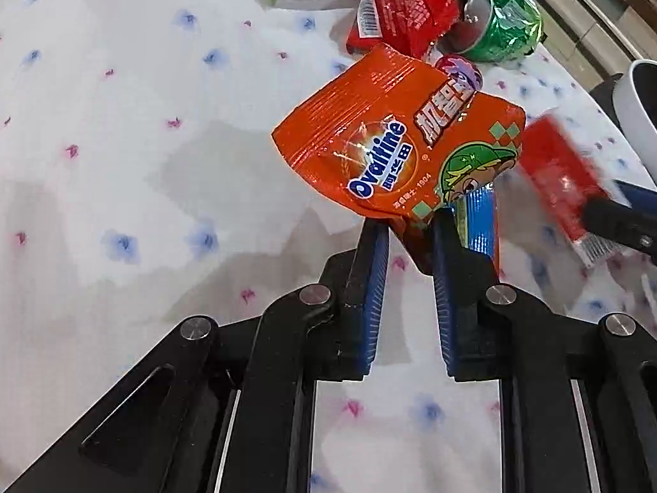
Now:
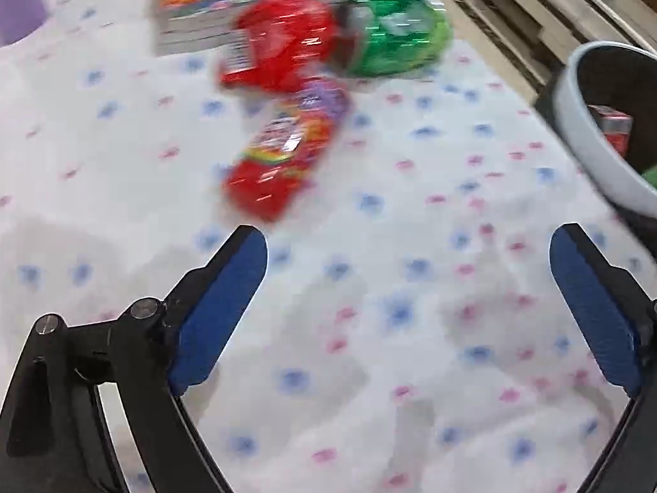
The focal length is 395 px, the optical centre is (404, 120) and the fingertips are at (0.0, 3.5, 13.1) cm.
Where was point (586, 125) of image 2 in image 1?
[651, 129]
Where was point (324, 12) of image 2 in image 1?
out of view
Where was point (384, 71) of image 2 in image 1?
[493, 58]
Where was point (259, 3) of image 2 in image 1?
out of view
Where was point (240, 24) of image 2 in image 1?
out of view
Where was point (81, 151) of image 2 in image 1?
[182, 100]
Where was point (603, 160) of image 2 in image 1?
out of view
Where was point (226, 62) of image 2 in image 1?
[357, 26]
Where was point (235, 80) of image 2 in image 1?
[365, 45]
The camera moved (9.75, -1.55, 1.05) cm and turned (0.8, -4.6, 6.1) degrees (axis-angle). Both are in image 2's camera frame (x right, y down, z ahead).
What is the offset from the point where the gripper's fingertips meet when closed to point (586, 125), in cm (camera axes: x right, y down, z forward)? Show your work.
Match in image 1: (651, 129)
Lens distortion: too large to triangulate
Depth ≈ 25.0 cm
Right of the camera ≈ 12.5 cm
Down from the camera ≈ 0.4 cm
From the fingertips = (right, down, depth) − fingertips = (12.5, 0.4, 25.0) − (0.0, 3.5, 13.1) = (12.5, -3.1, 11.9) cm
Between the fingers? no
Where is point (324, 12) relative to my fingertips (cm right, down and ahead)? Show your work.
Match in image 1: out of view, so can't triangulate
Depth ≈ 24.9 cm
Right of the camera ≈ -5.2 cm
Down from the camera ≈ -7.1 cm
From the fingertips = (right, down, depth) − fingertips = (-5.2, -7.1, 24.9) − (0.0, 3.5, 13.1) = (-5.2, -10.6, 11.8) cm
Between the fingers? no
